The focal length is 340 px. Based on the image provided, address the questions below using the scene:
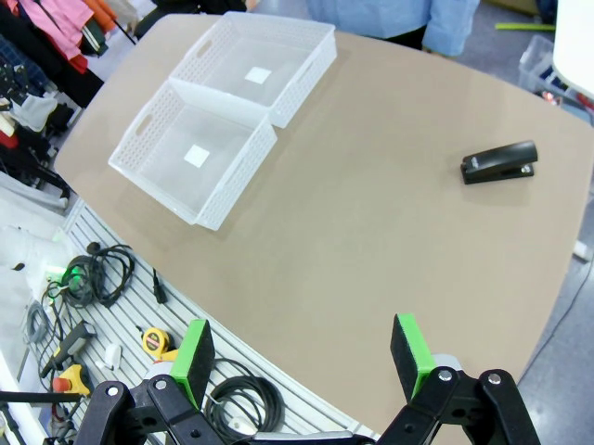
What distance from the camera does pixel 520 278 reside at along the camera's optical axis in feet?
1.28

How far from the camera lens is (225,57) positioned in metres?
0.69

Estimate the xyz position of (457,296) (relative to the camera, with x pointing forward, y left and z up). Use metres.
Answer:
(0.412, -0.213, -0.090)

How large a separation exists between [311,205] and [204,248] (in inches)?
7.62

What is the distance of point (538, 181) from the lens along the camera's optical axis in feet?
1.36

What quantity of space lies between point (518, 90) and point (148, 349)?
0.87 meters

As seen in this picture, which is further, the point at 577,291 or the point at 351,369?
the point at 577,291

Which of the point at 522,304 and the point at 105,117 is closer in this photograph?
the point at 522,304

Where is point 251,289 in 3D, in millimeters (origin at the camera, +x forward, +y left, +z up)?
(505, 69, -92)

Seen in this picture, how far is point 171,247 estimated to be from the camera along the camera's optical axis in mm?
576

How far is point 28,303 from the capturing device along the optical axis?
2.654 ft

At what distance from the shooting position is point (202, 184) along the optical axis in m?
0.59

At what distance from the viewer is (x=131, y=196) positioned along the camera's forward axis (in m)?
0.65

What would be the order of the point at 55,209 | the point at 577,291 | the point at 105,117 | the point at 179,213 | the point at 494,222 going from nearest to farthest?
the point at 494,222 < the point at 179,213 < the point at 105,117 < the point at 577,291 < the point at 55,209

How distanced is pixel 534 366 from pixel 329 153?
119.9cm

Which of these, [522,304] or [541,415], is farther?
[541,415]

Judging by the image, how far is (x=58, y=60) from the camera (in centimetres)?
133.9

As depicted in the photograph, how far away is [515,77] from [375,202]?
5.227 ft

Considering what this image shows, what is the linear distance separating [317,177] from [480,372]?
1.230ft

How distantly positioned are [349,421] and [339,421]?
0.02 m

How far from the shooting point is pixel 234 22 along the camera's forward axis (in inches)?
25.82

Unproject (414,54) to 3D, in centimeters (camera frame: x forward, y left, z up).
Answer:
(54.7, -21.8, 32.7)

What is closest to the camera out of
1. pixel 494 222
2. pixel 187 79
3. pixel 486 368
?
pixel 486 368
